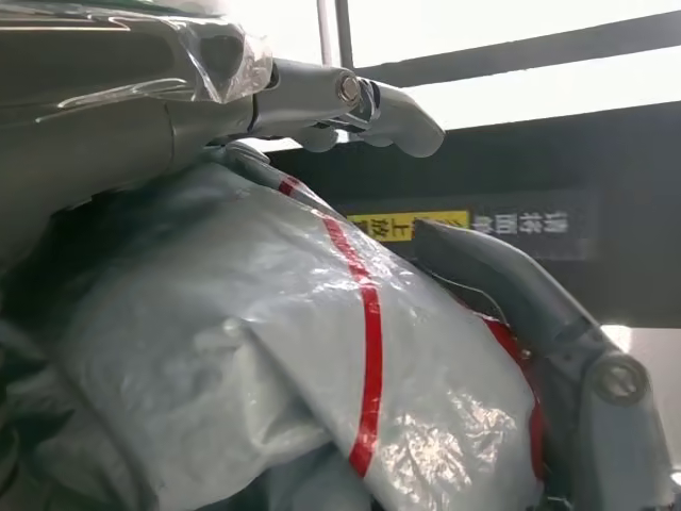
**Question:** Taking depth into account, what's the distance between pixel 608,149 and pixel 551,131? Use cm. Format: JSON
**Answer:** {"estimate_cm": 3.4}

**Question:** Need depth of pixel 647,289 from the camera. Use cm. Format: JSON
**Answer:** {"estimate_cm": 29.2}

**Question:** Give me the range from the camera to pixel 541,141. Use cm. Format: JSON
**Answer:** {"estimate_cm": 29.0}

